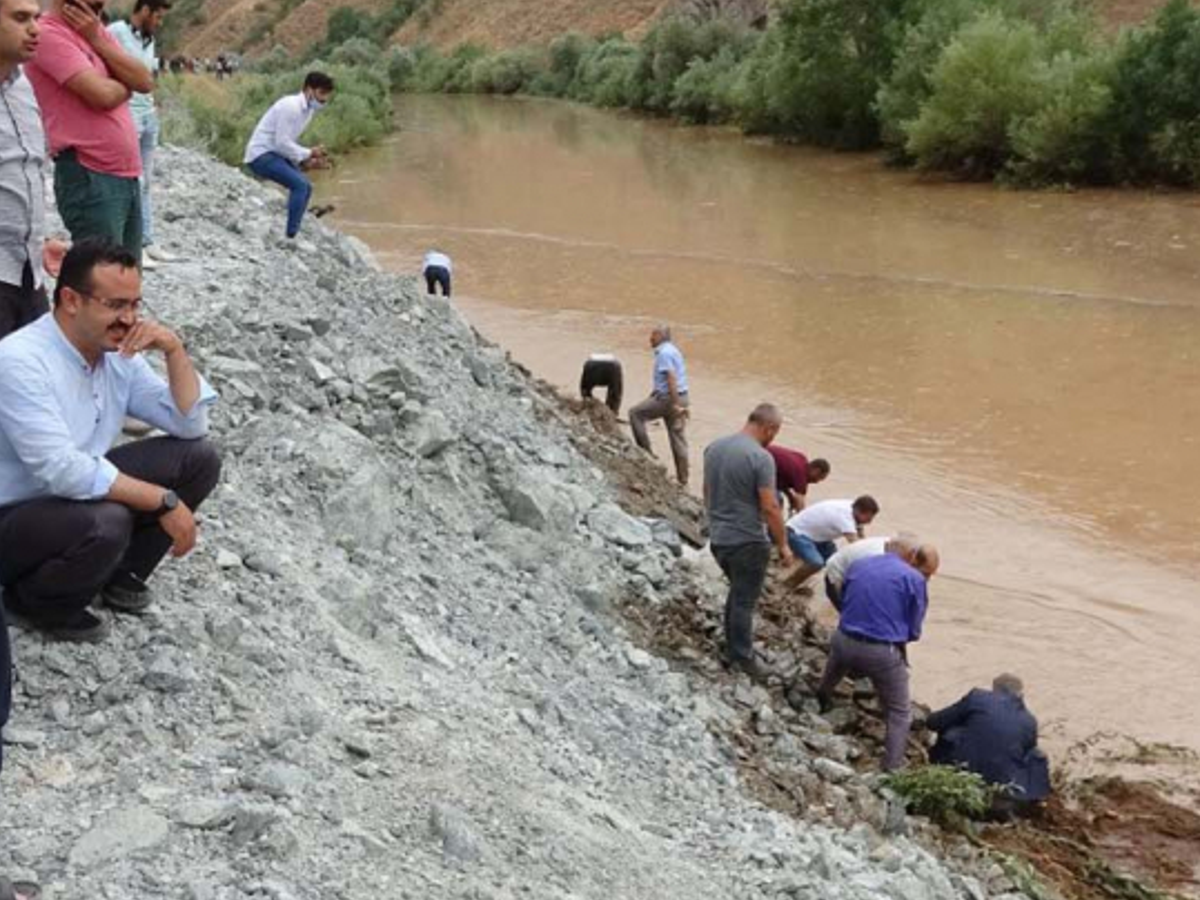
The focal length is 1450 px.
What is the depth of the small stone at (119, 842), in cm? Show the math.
Opposite edges: (67, 857), (169, 821)
Actual size: about 25.4 cm
Apparent size = sqrt((169 - 67)^2 + (857 - 821)^2) = 108 px
Distance = focal length * actual size / apparent size = 1450 * 25.4 / 108 = 341.0 cm
